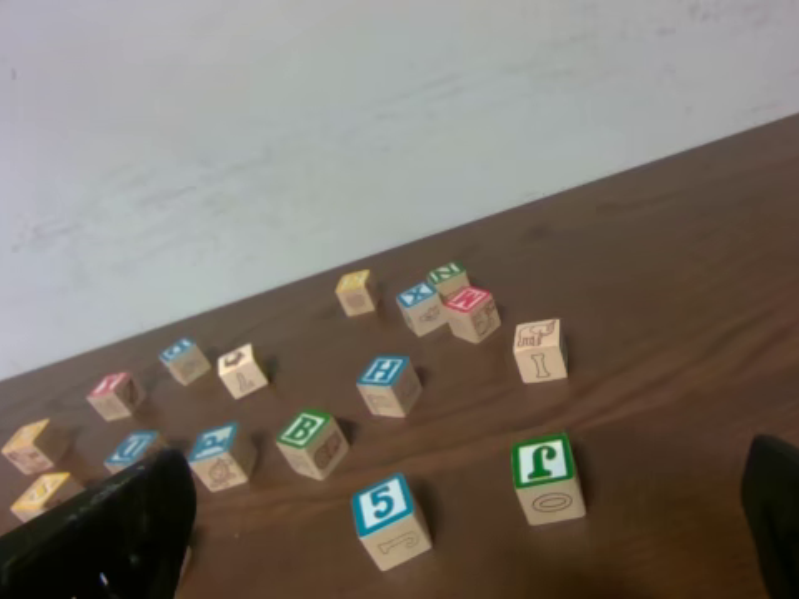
Query: The green block at (541,456) sideways from the fingers: how far? Use inches.
Result: From here, 1.6 inches right.
Query: How far is it from the fingertips to the arrow block at (242,376)? Use inches.
Result: Roughly 15.7 inches.
Query: The green block at (541,456) — depth? Use inches.
Result: Looks like 10.7 inches.
